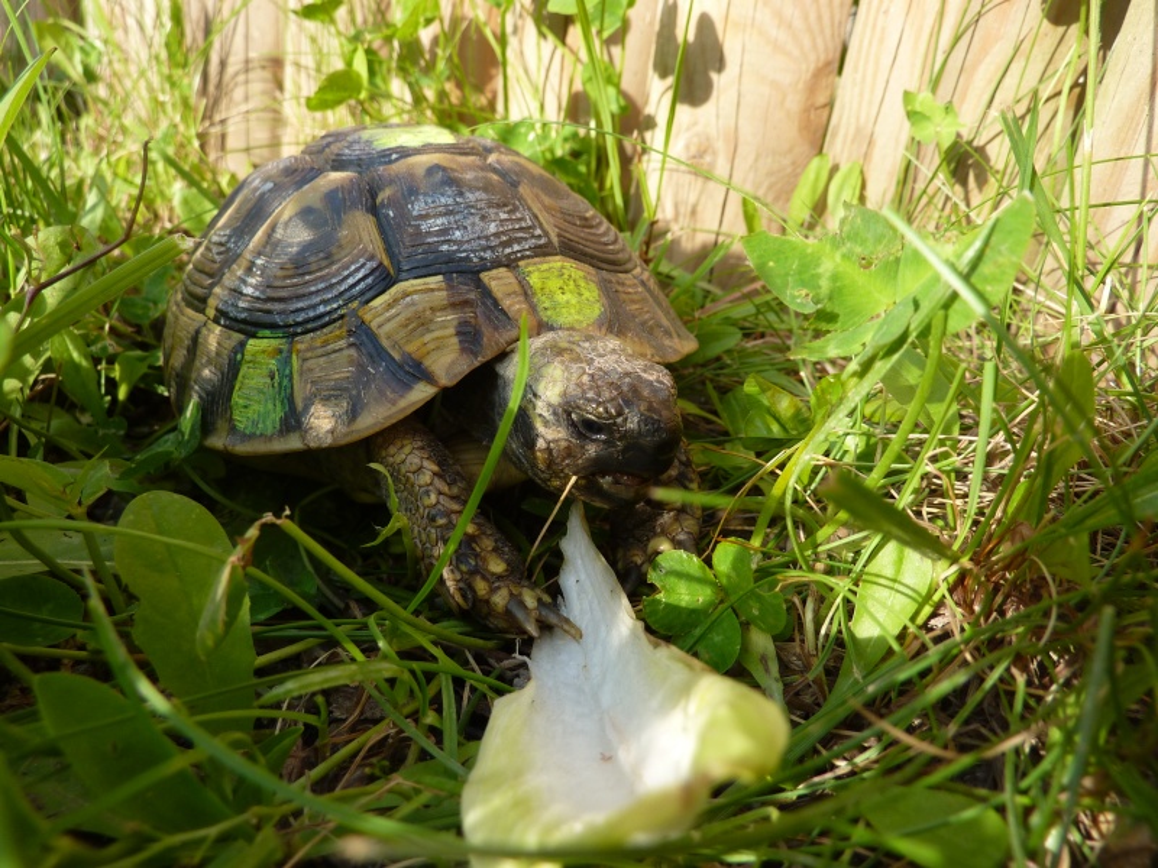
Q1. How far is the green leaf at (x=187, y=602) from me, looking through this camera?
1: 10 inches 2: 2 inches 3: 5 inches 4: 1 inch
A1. 1

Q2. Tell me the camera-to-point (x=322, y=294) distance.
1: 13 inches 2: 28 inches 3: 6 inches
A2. 1

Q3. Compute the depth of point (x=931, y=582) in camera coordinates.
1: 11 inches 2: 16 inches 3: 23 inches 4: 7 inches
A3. 1

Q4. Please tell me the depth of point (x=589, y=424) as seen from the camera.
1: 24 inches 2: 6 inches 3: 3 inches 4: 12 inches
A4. 4

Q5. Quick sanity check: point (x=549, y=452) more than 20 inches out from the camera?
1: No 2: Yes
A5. 1

